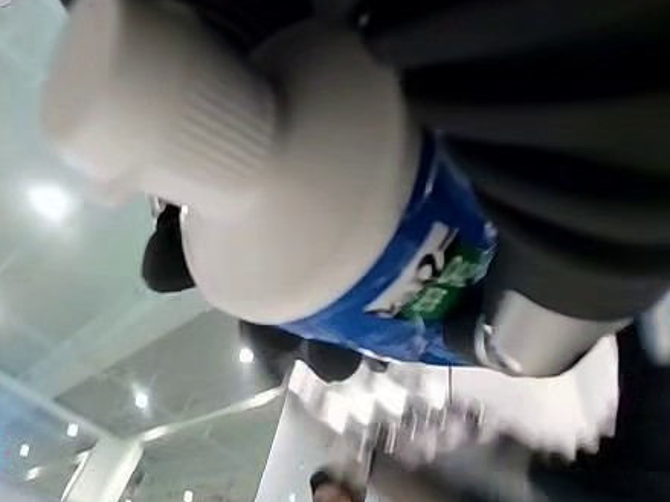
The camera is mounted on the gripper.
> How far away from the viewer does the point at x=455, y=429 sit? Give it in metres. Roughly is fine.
0.18
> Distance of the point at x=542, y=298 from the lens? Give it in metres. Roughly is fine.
0.08
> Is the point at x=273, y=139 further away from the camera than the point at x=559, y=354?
no
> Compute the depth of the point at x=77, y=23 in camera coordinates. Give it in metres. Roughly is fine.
0.07
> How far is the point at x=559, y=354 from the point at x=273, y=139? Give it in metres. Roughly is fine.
0.08
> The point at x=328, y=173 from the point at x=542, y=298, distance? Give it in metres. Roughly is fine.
0.04
